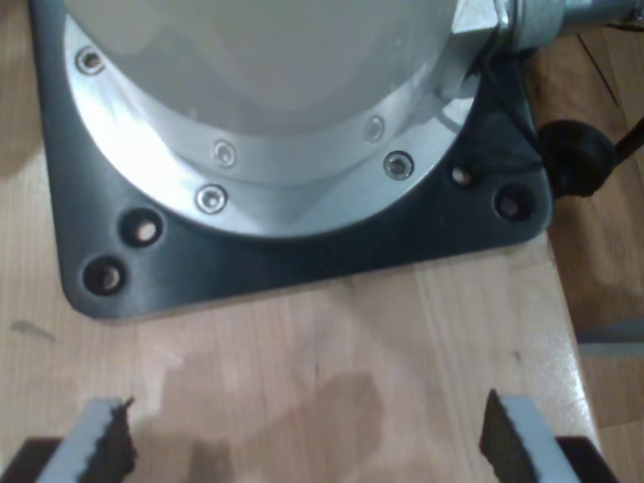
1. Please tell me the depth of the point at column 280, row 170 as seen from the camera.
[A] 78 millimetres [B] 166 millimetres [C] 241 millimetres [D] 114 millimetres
[B]
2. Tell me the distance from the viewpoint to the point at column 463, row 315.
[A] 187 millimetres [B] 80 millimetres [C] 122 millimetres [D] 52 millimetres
[A]
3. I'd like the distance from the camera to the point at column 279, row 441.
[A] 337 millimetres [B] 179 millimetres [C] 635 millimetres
[B]
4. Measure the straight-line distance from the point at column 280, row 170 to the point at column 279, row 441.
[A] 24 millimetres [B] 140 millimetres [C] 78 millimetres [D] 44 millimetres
[C]
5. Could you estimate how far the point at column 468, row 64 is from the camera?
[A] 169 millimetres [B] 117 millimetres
[A]
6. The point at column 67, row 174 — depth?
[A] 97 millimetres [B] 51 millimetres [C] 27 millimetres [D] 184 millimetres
[D]
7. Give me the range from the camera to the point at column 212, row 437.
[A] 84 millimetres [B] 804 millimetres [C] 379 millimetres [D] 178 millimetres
[D]
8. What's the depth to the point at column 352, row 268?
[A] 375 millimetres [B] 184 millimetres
[B]
